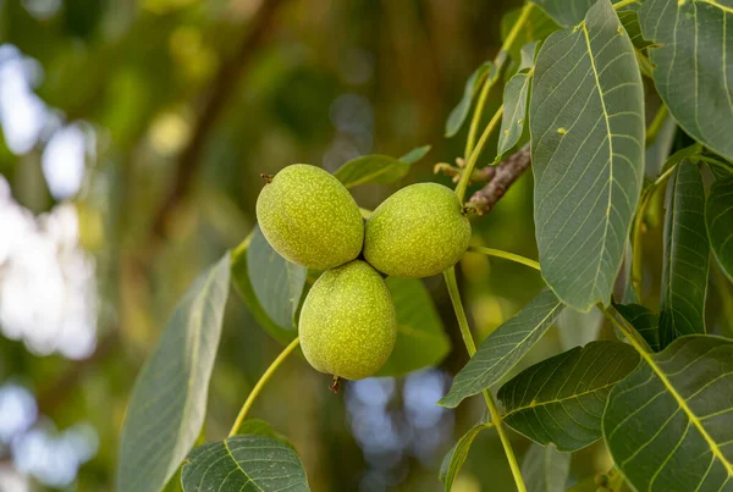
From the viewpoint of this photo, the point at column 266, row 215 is 566 millimeters away.
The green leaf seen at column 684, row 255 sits 559 millimeters from the camera.
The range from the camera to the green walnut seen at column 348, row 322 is 552 millimeters.
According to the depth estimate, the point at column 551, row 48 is 549 millimeters from the camera.
